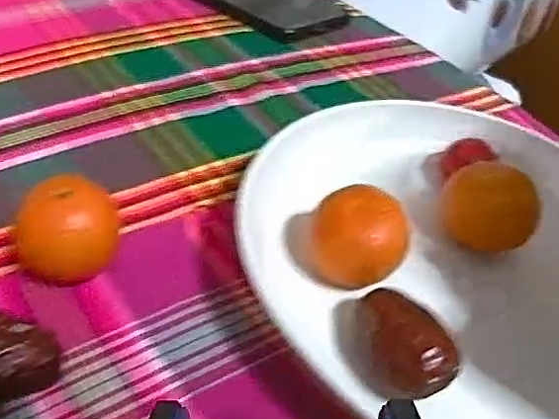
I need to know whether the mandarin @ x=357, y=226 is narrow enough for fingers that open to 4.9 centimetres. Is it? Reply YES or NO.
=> YES.
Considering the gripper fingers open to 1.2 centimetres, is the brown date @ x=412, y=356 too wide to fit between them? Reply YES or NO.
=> YES.
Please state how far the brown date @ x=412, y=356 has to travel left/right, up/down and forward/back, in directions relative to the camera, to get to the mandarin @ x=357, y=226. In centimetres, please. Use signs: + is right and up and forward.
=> -1.3, 3.9, 2.7
